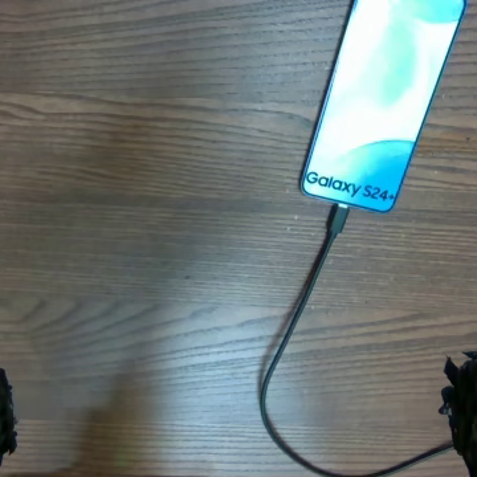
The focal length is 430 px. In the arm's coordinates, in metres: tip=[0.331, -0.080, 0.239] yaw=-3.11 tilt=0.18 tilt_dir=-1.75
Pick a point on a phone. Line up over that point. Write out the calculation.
Phone: pixel (399, 33)
Where the gripper would land: (206, 195)
Error right in the image ≈ 0.133 m
Error up in the image ≈ 0.115 m
Image right, in the arm's axes = (cos(yaw), sin(yaw)) = (cos(-3.11), sin(-3.11)) = (-1.000, -0.032)
Image up, in the arm's axes = (-sin(yaw), cos(yaw)) = (0.032, -1.000)
Move = error right × image right + error up × image up = 0.133 × (-1.000, -0.032) + 0.115 × (0.032, -1.000) = (-0.129, -0.119) m
Goal = tip + move = (0.331, -0.080) + (-0.129, -0.119) = (0.202, -0.199) m
Length of the move = √((-0.129)² + (-0.119)²) = 0.176 m
Already lined up (within 0.02 m)? 0.176 ≥ 0.02, so no
